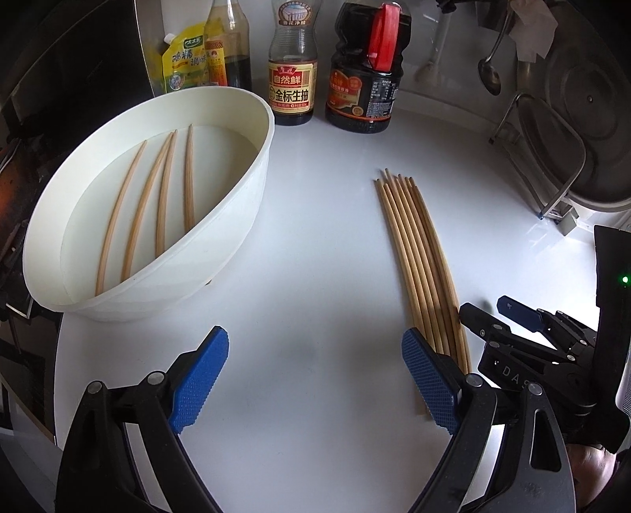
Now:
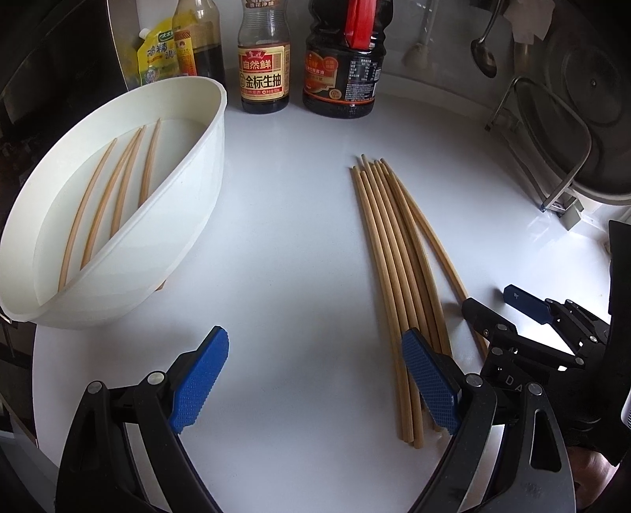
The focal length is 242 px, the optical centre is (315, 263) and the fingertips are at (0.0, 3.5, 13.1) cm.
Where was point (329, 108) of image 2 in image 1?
[350, 123]
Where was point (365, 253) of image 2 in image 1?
[391, 260]
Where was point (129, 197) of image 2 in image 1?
[172, 198]
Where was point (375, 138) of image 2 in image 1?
[391, 152]
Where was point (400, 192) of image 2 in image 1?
[423, 205]
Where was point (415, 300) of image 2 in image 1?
[434, 301]
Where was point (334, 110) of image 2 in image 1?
[355, 125]
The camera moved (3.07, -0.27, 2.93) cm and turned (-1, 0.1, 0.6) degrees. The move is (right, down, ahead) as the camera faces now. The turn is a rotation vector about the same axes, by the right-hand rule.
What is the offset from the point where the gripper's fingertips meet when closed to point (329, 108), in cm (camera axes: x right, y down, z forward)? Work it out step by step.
In image 1: (350, 123)
Lens distortion: too large to triangulate
Depth by eye ≈ 26.3 cm
Right of the camera ≈ 1.8 cm
Down from the camera ≈ -19.8 cm
Offset = (right, down, depth) − fingertips = (1.8, -19.8, 26.3) − (0.0, 3.5, 13.1) = (1.8, -23.3, 13.2) cm
Between the fingers? no
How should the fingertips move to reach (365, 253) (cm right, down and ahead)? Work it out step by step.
In image 1: (391, 260)
Lens distortion: too large to triangulate
Depth by eye ≈ 18.3 cm
Right of the camera = (x − centre x) × depth ÷ focal length = (365 − 315) × 18.3 ÷ 242 = 3.8 cm
Down from the camera = (y − centre y) × depth ÷ focal length = (253 − 263) × 18.3 ÷ 242 = -0.8 cm
Offset = (right, down, depth) − fingertips = (3.8, -0.8, 18.3) − (0.0, 3.5, 13.1) = (3.8, -4.3, 5.2) cm
Between the fingers? no
